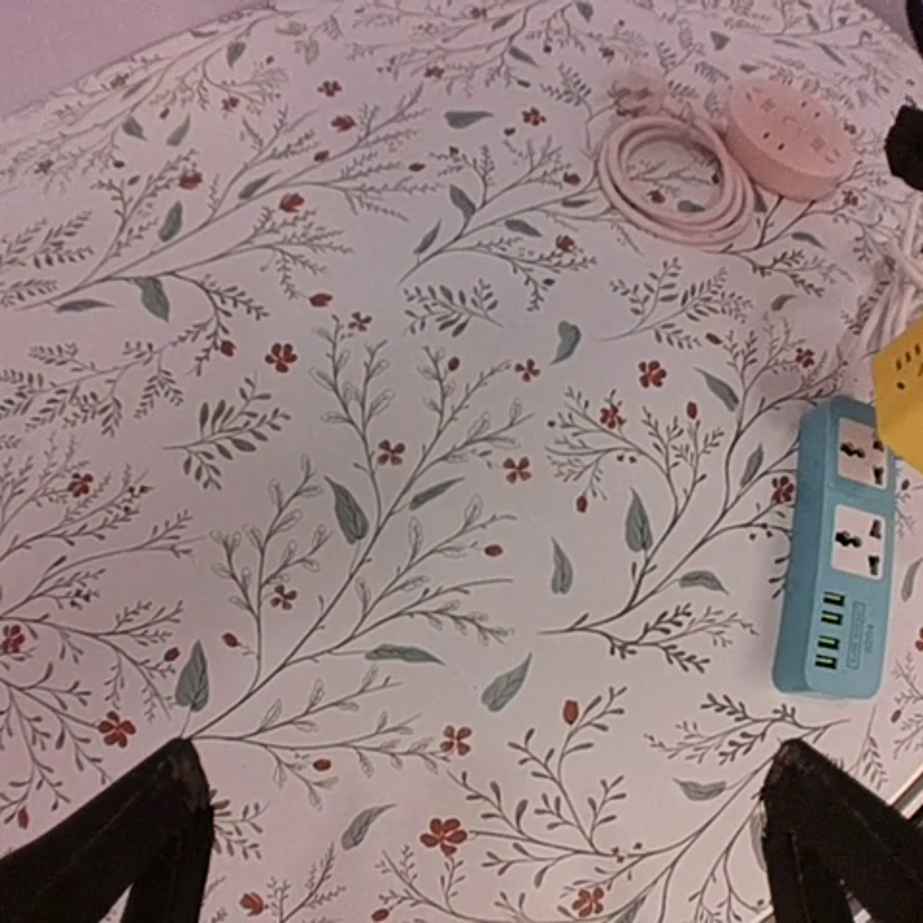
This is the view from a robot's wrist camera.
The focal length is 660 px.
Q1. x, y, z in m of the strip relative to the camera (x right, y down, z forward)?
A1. (0.180, 0.047, 0.293)

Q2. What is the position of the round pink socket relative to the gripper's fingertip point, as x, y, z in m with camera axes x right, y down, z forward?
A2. (0.206, -0.253, 0.288)

